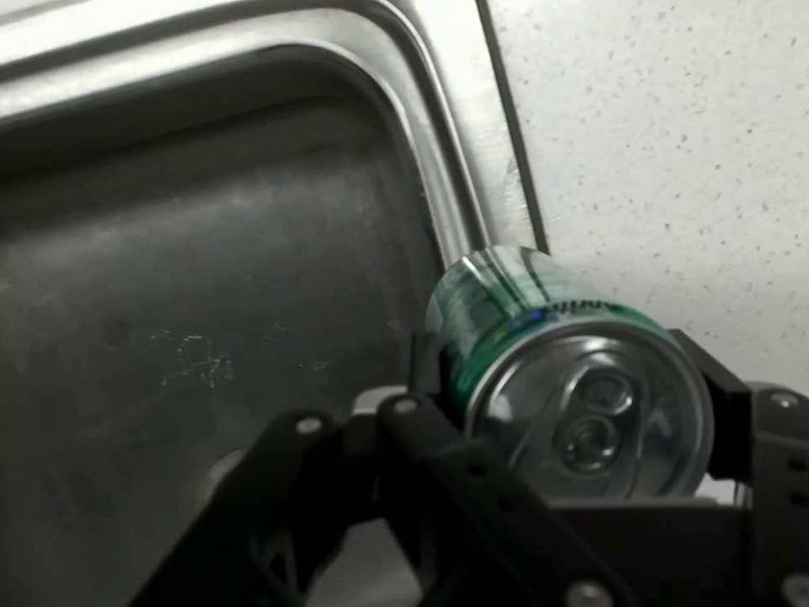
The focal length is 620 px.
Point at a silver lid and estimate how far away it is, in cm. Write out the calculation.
Location: (592, 410)
Opposite edges: (468, 424), (708, 398)
Size in pixels = √((708 - 468)² + (424 - 398)²) = 241 px
Real size ≈ 5.4 cm
Distance = focal length × real size / size in pixels = 620 × 5.4 / 241 = 13.9 cm
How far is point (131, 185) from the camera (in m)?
0.410
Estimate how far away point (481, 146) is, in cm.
28.6
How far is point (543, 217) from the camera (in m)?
0.296
